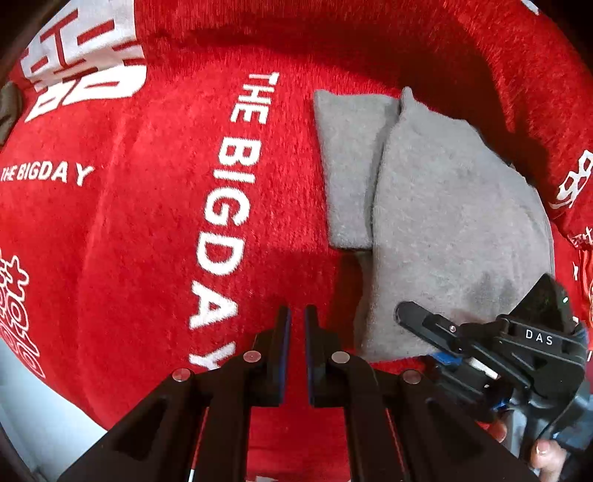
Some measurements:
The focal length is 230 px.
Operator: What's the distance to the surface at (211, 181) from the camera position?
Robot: Its depth is about 18 cm.
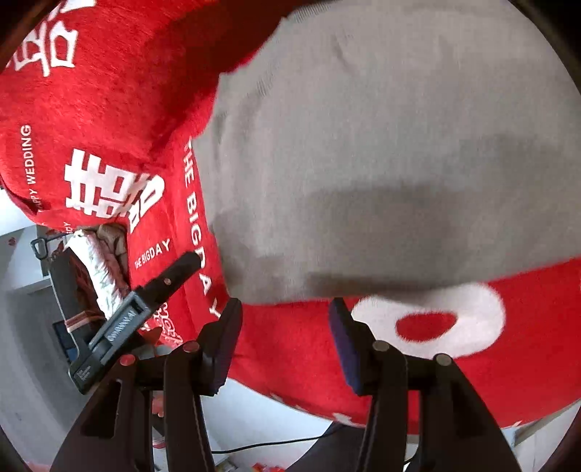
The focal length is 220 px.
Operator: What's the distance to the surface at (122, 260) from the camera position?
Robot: Its depth is about 68 cm.
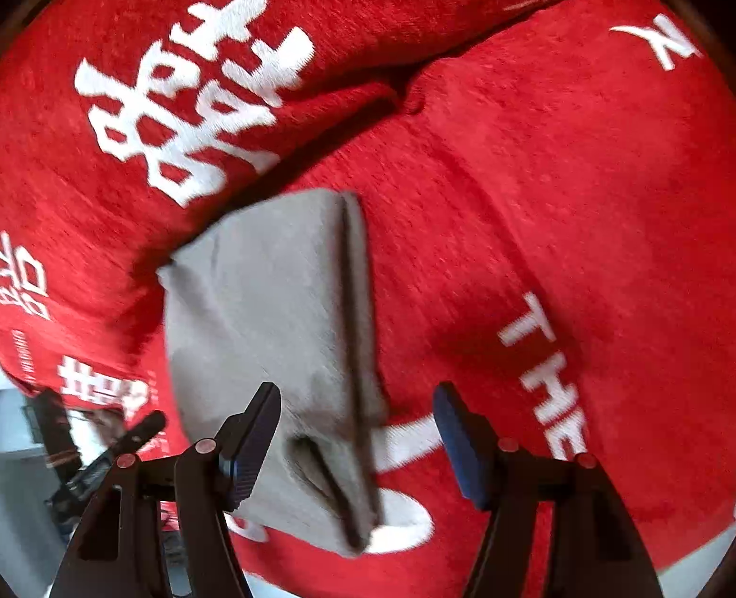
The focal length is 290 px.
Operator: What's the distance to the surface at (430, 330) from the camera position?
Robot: Its depth is about 18 cm.
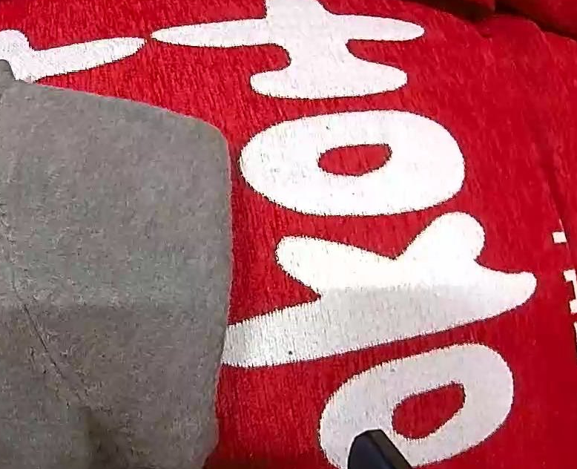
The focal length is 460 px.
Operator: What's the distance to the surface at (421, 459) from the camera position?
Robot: Its depth is about 21 cm.
